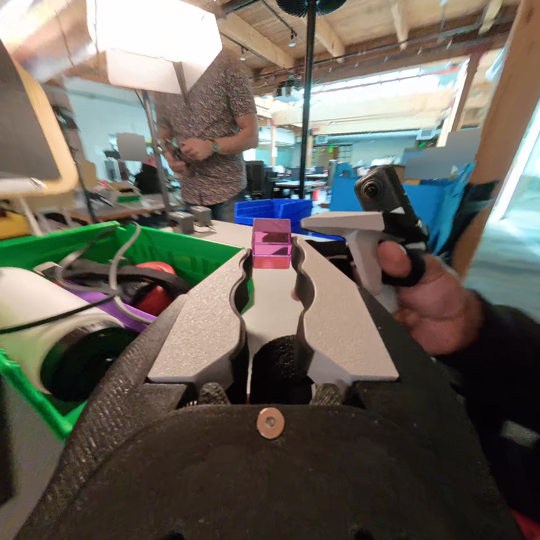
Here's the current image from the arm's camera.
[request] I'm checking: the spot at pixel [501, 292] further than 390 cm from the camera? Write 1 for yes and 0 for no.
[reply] 0
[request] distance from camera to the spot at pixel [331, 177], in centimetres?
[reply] Estimated at 264.9 cm.
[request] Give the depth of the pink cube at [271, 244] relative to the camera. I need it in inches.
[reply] It's roughly 5.6 in from the lens.
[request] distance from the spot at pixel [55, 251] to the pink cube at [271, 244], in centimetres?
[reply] ~36.8 cm
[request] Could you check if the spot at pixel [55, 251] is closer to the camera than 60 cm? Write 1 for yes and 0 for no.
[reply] 1
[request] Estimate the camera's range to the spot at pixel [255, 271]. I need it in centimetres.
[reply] The depth is 45.6 cm.
